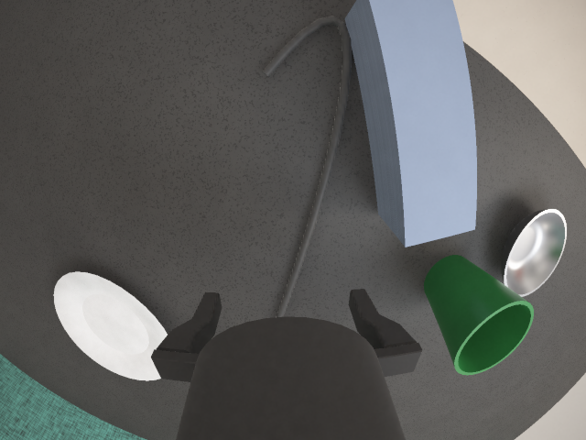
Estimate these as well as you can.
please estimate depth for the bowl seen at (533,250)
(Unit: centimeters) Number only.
21.4
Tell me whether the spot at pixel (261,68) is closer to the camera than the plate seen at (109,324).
Yes
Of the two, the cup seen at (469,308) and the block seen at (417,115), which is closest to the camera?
block
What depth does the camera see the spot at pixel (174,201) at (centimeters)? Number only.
19.5
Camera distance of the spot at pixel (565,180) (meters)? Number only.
0.189
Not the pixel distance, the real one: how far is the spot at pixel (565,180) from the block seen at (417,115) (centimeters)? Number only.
23.3
